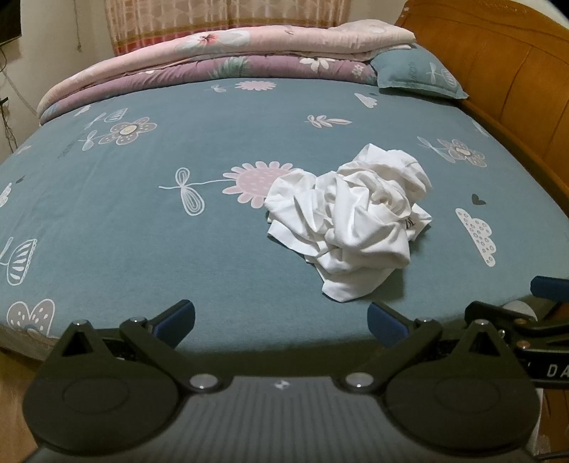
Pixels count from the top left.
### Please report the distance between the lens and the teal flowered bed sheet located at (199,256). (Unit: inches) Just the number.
13.5

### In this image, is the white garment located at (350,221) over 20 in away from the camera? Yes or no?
no

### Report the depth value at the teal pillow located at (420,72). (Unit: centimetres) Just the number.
86.7

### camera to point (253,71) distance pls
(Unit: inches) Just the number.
37.1

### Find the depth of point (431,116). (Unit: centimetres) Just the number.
79.4

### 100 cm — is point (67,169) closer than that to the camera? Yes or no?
yes

